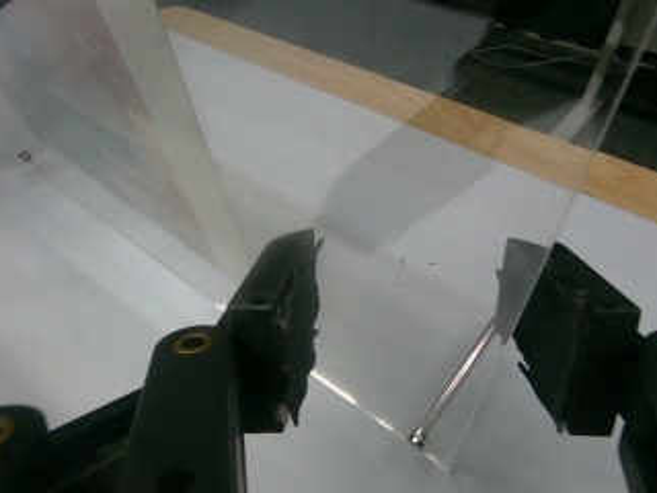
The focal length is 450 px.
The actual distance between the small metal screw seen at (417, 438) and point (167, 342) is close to 145 mm.
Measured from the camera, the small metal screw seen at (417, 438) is 186 mm away.
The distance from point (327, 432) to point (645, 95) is 1913 mm.
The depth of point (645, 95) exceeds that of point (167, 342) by 1480 mm.
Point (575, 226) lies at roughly 266 mm from the camera.
